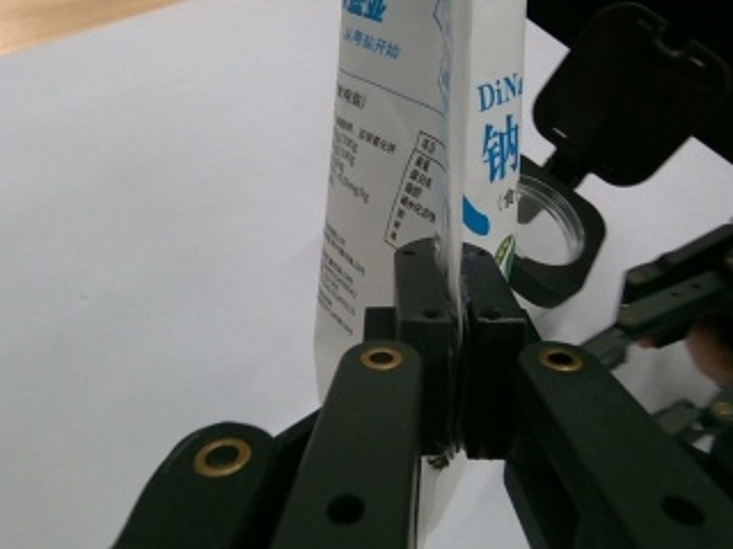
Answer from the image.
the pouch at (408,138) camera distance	4 inches.
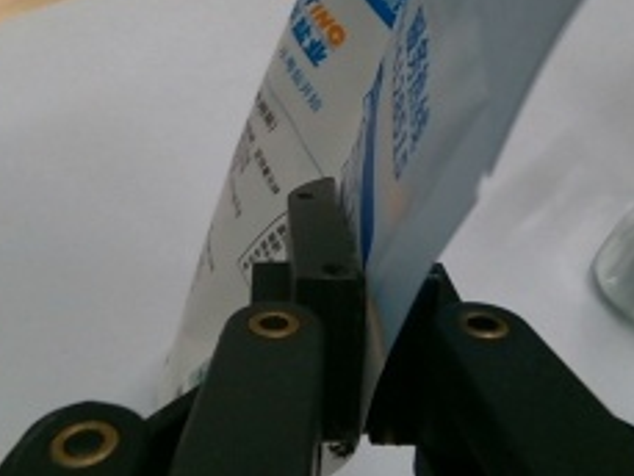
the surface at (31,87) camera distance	10 inches.
